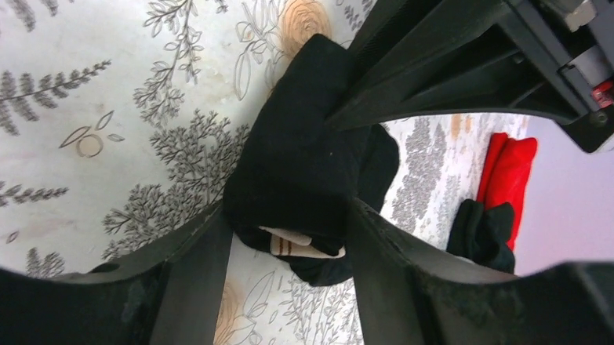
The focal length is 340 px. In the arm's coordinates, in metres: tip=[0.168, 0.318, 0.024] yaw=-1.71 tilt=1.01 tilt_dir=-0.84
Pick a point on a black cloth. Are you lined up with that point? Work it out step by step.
Black cloth: at (480, 234)
Spot straight below the gripper: (286, 202)
Gap right in the image ≈ 0.291 m
Gap up in the image ≈ -0.101 m
Image right, in the arm's axes = (cos(yaw), sin(yaw)) = (cos(-1.71), sin(-1.71)) = (-0.139, -0.990)
Image up, in the arm's axes = (-sin(yaw), cos(yaw)) = (0.990, -0.139)
Move = gap right × image right + gap up × image up = 0.291 × (-0.139, -0.990) + (-0.101) × (0.990, -0.139) = (-0.140, -0.274) m
Goal = tip + move = (0.168, 0.318) + (-0.140, -0.274) = (0.028, 0.044) m
Distance to move = √((-0.140)² + (-0.274)²) = 0.308 m
Lined up (within 0.02 m)? 0.308 ≥ 0.02, so no
